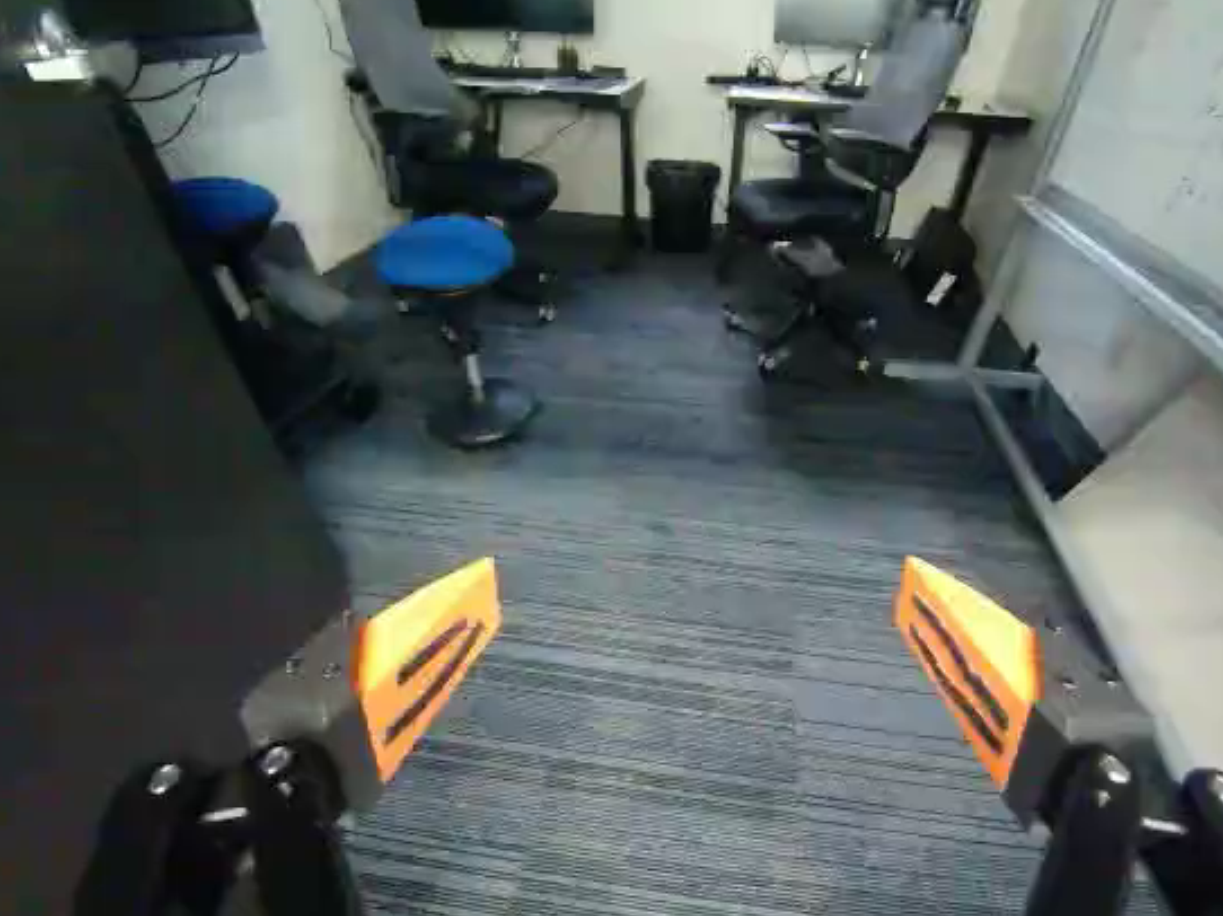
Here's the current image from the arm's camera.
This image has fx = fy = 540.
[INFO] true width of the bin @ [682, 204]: 31.9cm
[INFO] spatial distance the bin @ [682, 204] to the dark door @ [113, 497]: 265.1cm
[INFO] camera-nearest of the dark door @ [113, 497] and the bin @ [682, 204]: the dark door
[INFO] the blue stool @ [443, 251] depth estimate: 131.3cm
